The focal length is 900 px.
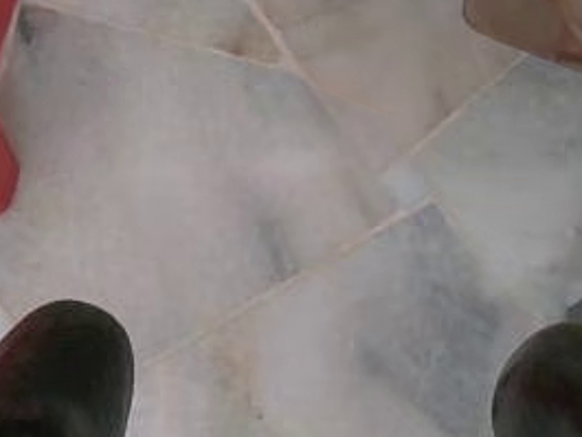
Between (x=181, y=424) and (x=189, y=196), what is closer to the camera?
(x=181, y=424)

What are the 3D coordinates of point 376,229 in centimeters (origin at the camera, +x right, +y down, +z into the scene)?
(6.7, 1.0, 71.7)

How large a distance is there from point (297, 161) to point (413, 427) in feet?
0.761

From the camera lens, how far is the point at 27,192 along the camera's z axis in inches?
27.80

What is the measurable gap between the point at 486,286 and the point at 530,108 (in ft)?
0.525

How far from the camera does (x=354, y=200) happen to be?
2.374ft

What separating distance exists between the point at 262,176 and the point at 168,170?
7.6 centimetres

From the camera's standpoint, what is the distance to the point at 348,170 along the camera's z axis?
28.81 inches

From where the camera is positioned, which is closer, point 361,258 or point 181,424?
point 181,424

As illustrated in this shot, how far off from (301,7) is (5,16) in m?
0.258

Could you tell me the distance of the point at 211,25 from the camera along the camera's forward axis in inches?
30.33

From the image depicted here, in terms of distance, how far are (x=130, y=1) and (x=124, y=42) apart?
0.040m

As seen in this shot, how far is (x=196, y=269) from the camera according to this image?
695 millimetres

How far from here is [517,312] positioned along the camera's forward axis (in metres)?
0.702

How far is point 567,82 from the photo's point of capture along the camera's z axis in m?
0.771

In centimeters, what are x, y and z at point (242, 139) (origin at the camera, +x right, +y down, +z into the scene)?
(-4.1, -6.3, 73.5)

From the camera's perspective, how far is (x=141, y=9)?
2.531 feet

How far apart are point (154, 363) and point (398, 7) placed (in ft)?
1.204

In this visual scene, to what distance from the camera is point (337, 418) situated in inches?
26.16

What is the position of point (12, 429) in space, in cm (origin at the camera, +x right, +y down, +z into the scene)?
(-2.3, 1.7, 7.0)
